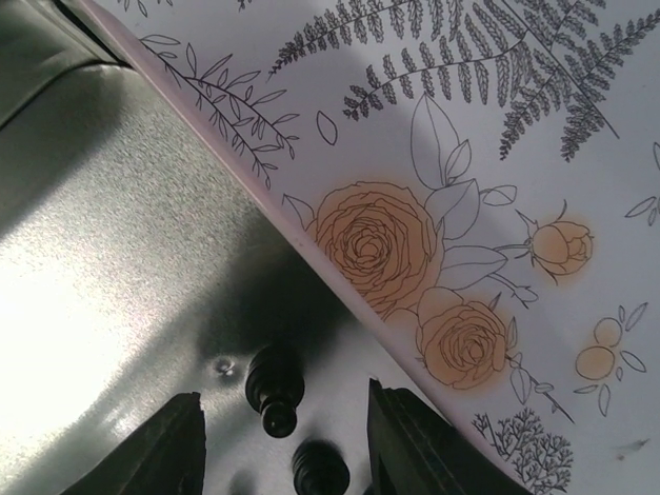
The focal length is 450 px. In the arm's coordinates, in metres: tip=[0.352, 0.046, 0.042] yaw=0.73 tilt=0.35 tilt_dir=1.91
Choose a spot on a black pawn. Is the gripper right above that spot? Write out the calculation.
Black pawn: at (274, 383)
Where the gripper would land: (286, 379)
Gap right in the image: about -0.003 m
Gap up in the image: about -0.002 m
Image right, in the arm's axes = (cos(yaw), sin(yaw)) = (cos(0.73), sin(0.73)) = (0.745, 0.667)
Image up, in the arm's axes = (-sin(yaw), cos(yaw)) = (-0.667, 0.745)
Move = gap right * image right + gap up * image up = -0.003 * (0.745, 0.667) + (-0.002) * (-0.667, 0.745) = (-0.001, -0.003) m
New position = tip + move = (0.352, 0.046) + (-0.001, -0.003) = (0.351, 0.043) m
Length of the move = sqrt((-0.001)^2 + (-0.003)^2) = 0.003 m
Lined up (within 0.02 m)? 0.003 < 0.02, so yes
